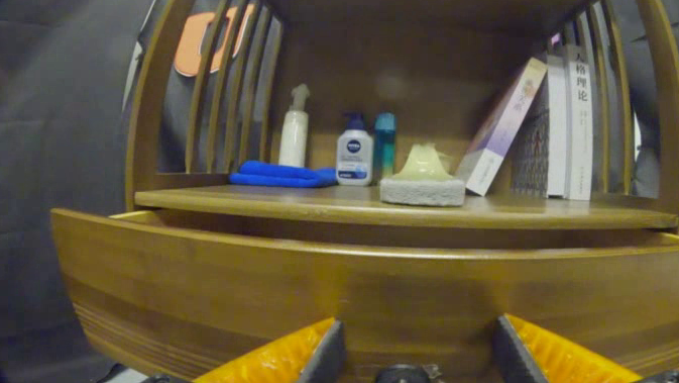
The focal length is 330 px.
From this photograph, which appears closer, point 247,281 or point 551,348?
point 551,348

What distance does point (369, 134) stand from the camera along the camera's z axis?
59.2cm

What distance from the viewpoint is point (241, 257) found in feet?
0.53

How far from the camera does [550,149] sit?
0.38 metres

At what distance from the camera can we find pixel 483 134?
1.496 feet

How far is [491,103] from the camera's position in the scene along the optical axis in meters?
0.53

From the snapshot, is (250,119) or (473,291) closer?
(473,291)

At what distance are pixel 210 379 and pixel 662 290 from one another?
0.24m

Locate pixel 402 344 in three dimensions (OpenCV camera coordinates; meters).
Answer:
(0.028, 0.090, 0.148)

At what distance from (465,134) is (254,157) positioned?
387 millimetres

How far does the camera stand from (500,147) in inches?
15.45

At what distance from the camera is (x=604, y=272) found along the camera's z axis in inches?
4.83

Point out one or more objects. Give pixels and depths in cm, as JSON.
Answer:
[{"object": "tabletop", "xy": [405, 215], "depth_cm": 23.0}]

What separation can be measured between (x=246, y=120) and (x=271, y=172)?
127 millimetres

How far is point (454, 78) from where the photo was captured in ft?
1.81

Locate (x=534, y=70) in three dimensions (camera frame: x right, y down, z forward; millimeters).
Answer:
(268, -207, 375)

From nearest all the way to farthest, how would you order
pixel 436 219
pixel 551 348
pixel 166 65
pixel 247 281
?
pixel 551 348 < pixel 247 281 < pixel 436 219 < pixel 166 65

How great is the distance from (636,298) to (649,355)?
0.236 ft
